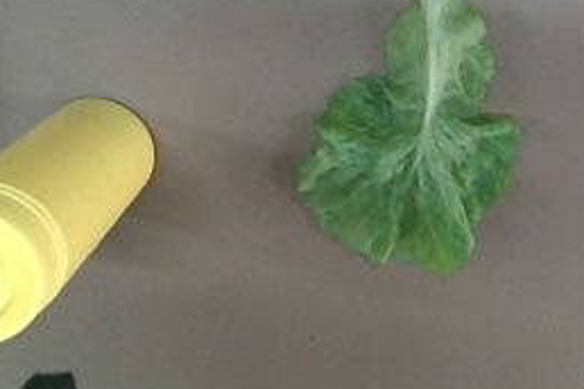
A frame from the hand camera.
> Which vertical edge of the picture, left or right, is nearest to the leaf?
right
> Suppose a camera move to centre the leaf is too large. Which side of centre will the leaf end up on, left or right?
left
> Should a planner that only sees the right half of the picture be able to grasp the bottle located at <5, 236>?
no
